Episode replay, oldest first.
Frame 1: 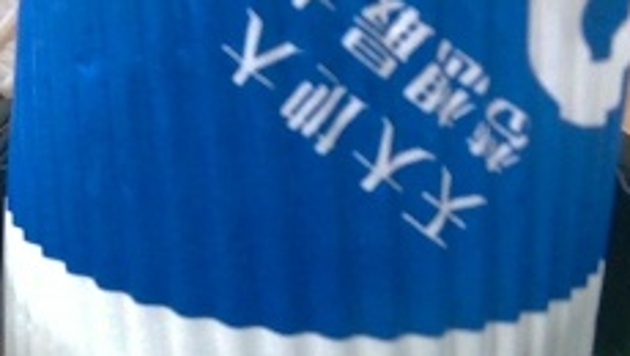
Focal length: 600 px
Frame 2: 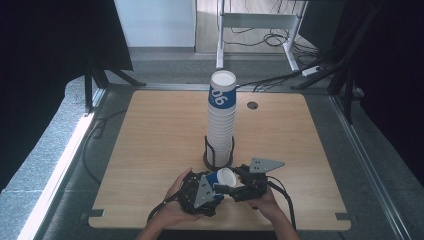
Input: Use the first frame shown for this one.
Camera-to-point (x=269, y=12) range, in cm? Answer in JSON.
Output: {"estimate_cm": 4.6}
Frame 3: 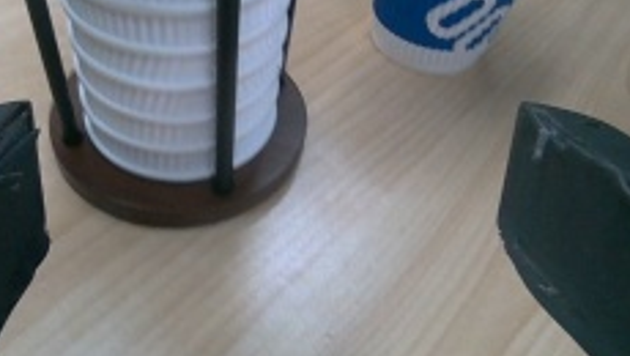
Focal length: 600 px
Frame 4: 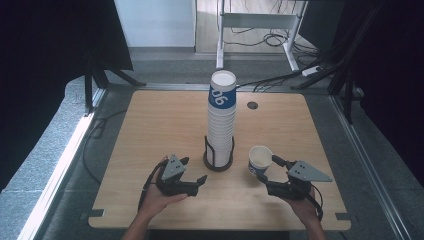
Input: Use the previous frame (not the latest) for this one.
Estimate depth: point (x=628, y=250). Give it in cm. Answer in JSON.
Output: {"estimate_cm": 6.6}
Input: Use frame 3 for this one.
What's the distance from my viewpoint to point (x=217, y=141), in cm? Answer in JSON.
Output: {"estimate_cm": 20.0}
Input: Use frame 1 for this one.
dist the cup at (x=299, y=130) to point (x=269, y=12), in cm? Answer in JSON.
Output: {"estimate_cm": 1.0}
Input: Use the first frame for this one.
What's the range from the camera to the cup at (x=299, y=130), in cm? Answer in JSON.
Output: {"estimate_cm": 4.9}
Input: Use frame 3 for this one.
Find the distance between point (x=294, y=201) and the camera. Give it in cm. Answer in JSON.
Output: {"estimate_cm": 23.7}
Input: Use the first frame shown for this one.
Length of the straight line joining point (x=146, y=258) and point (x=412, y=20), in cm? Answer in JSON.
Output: {"estimate_cm": 3.1}
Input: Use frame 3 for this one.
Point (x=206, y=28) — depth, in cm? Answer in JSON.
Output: {"estimate_cm": 17.2}
